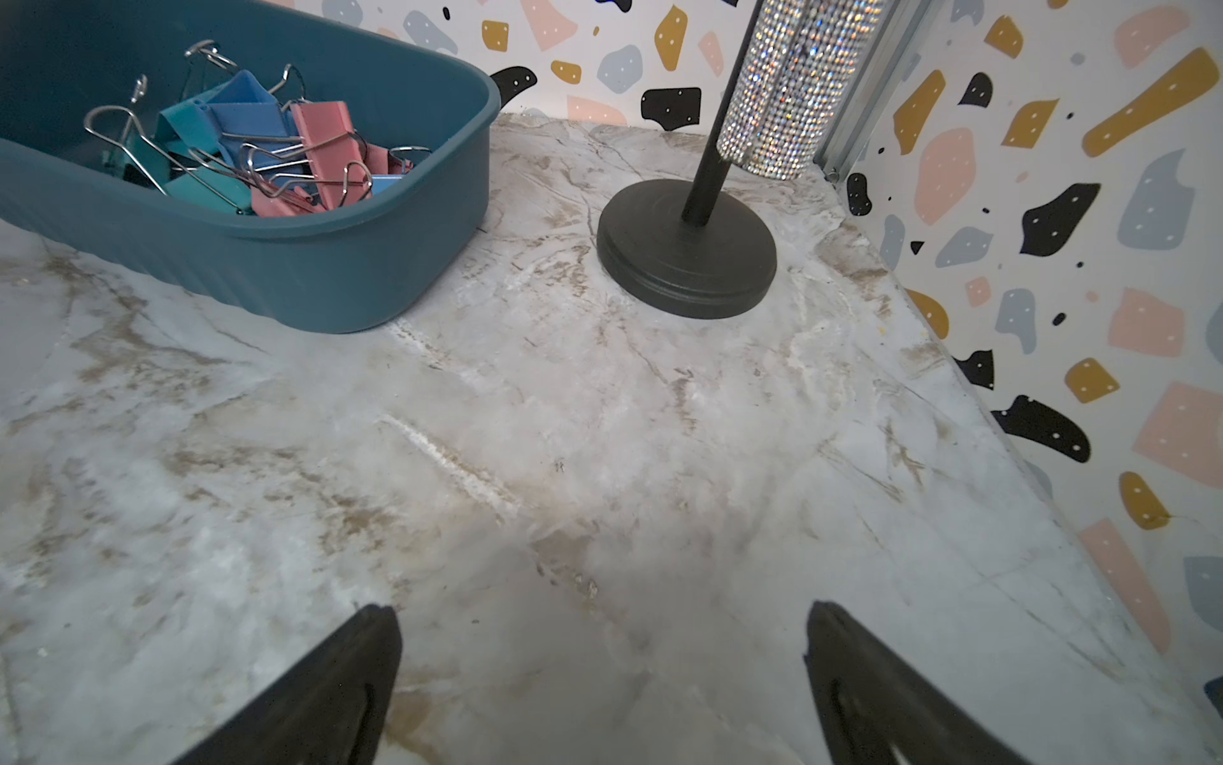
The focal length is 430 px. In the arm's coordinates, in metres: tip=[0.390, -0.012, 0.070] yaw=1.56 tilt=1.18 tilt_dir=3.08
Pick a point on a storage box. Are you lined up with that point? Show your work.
Storage box: pixel (316, 280)
Spot straight below the gripper: (584, 670)
Error right in the picture ≈ -0.112 m
Error up in the picture ≈ 0.113 m
Picture right, in the arm's axes = (cos(yaw), sin(yaw)) = (cos(1.56), sin(1.56)) = (0.011, 1.000)
Picture up, in the arm's axes = (-sin(yaw), cos(yaw)) = (-1.000, 0.011)
Move = error right × picture right + error up × picture up = -0.112 × (0.011, 1.000) + 0.113 × (-1.000, 0.011) = (-0.114, -0.111) m
New position = tip + move = (0.390, -0.012) + (-0.114, -0.111) = (0.276, -0.123) m
Length of the move = √((-0.114)² + (-0.111)²) = 0.159 m
Lined up (within 0.02 m)? 0.159 ≥ 0.02, so no
